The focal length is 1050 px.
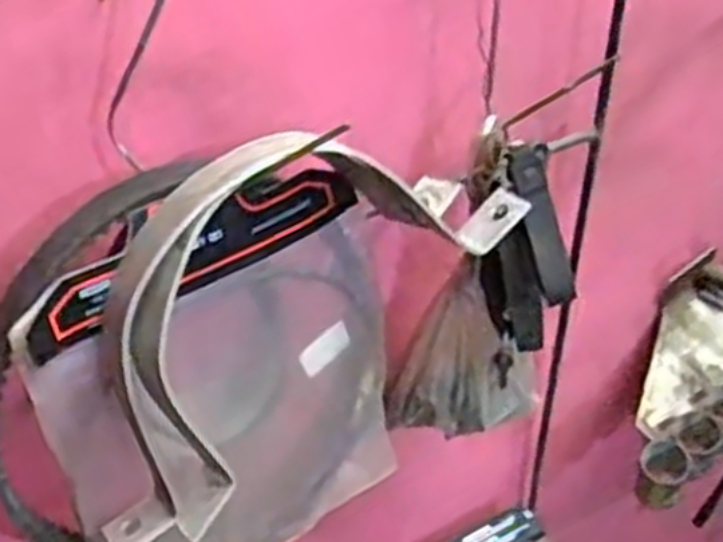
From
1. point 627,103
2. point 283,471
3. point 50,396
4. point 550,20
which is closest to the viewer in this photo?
point 50,396

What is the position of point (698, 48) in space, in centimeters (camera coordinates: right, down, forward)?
(26.8, -17.6, 84.6)

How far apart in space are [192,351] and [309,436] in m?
0.118

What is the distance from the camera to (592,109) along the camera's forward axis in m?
0.744

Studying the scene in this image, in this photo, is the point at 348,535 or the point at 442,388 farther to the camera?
the point at 348,535

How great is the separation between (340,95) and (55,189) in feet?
0.606

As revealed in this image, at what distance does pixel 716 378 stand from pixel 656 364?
52mm

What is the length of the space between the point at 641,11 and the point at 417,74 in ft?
0.721

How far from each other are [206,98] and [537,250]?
222 mm

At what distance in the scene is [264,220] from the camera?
0.571 metres

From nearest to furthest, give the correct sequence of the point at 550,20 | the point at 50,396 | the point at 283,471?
the point at 50,396
the point at 283,471
the point at 550,20

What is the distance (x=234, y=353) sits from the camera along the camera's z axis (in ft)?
1.984

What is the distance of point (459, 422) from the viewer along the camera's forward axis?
2.387 feet

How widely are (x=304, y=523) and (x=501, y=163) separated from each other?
0.876 ft

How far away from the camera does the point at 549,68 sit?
2.470 ft

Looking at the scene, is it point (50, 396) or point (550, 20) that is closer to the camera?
point (50, 396)

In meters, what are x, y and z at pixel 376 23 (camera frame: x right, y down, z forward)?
(0.009, -0.151, 0.646)

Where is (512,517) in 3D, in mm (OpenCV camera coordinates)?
(132, 216, 913)

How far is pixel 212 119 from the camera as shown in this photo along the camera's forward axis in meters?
0.601

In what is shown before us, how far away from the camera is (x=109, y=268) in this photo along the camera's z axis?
0.527m

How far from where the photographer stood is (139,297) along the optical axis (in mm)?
511

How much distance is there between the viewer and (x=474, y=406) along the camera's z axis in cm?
72.5

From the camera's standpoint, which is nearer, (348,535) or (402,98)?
(402,98)
